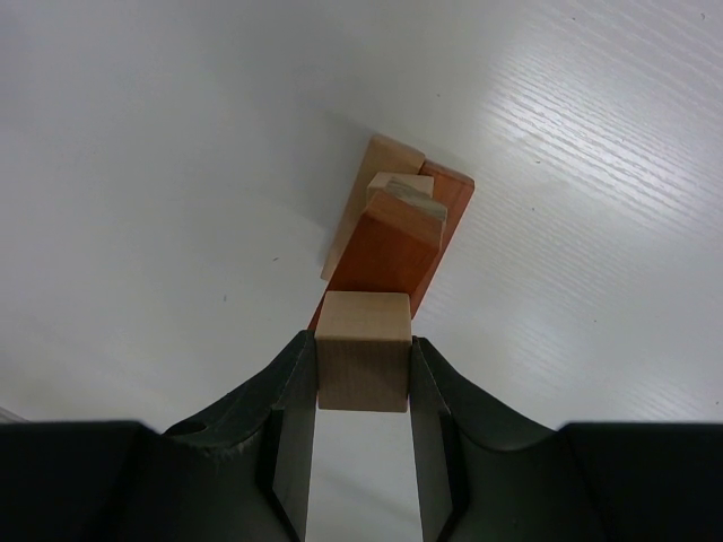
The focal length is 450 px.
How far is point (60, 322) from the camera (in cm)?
34.7
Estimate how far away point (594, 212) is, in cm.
23.6
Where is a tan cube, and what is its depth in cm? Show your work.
Position in the image: (365, 326)
Endpoints: (360, 410), (364, 292)
Span in the image = √((364 - 360)² + (410 - 292)²) = 118 px
Physical span ≈ 3.9 cm
Depth = focal length · physical span / span in the image = 450 · 3.9 / 118 = 14.9 cm
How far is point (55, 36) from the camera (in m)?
0.248
